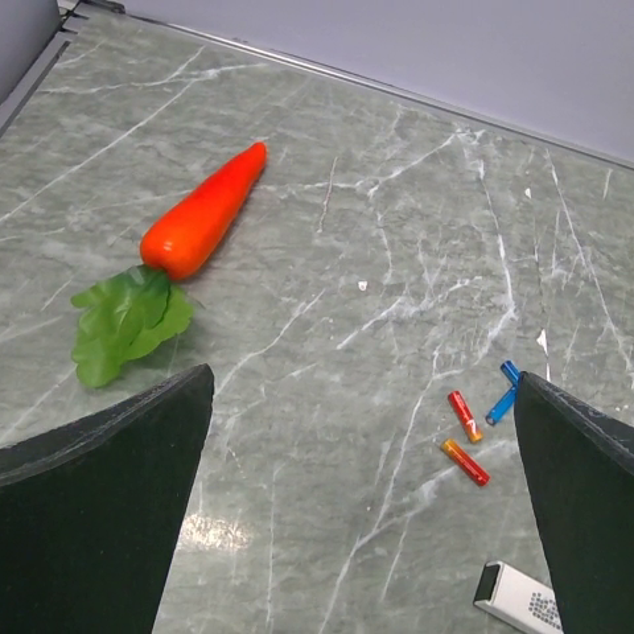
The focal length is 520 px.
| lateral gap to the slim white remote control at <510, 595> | Right 8.9cm. |
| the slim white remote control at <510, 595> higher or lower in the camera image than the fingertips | Lower. |
